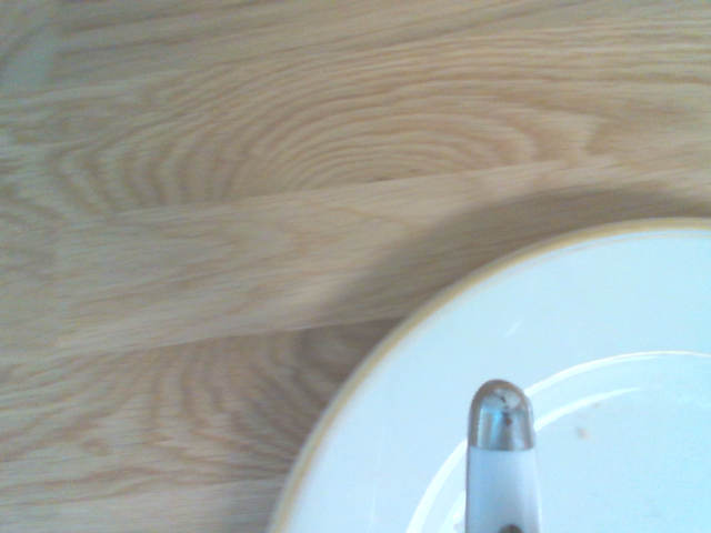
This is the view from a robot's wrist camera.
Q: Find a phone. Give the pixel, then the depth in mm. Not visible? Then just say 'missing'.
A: missing
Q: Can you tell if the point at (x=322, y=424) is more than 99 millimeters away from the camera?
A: Yes.
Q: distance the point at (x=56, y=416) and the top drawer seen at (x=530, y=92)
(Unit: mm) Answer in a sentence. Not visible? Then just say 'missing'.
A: missing
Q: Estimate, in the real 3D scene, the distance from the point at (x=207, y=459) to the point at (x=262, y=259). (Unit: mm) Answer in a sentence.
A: A string stretched from the point at (x=207, y=459) to the point at (x=262, y=259) would measure 73 millimeters.
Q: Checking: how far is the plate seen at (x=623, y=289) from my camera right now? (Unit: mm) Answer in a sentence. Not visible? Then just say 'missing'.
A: From where the picture was taken, the plate seen at (x=623, y=289) is about 221 millimeters away.
